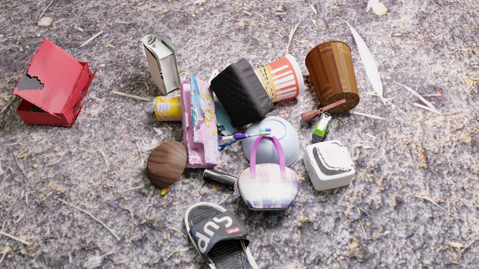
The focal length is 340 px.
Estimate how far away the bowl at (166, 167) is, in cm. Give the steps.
Opposite edges: (166, 141), (166, 187)
Physical size ≈ 10.9 cm
Apparent size = 187 − 141 = 46 px
Depth = focal length × physical size ÷ apparent size = 340 × 10.9 ÷ 46 = 80.6 cm
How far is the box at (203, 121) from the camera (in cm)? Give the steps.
Opposite edges: (193, 76), (203, 168)
Physical size ≈ 22.8 cm
Apparent size = √((203 − 193)² + (168 − 76)²) = 93 px
Depth = focal length × physical size ÷ apparent size = 340 × 22.8 ÷ 93 = 83.4 cm
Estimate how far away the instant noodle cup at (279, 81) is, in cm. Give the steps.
Opposite edges: (273, 61), (291, 98)
Physical size ≈ 11.4 cm
Apparent size = √((291 − 273)² + (98 − 61)²) = 41 px
Depth = focal length × physical size ÷ apparent size = 340 × 11.4 ÷ 41 = 94.5 cm
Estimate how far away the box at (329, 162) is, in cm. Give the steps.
Opposite edges: (323, 141), (334, 188)
Physical size ≈ 11.4 cm
Apparent size = √((334 − 323)² + (188 − 141)²) = 48 px
Depth = focal length × physical size ÷ apparent size = 340 × 11.4 ÷ 48 = 80.8 cm
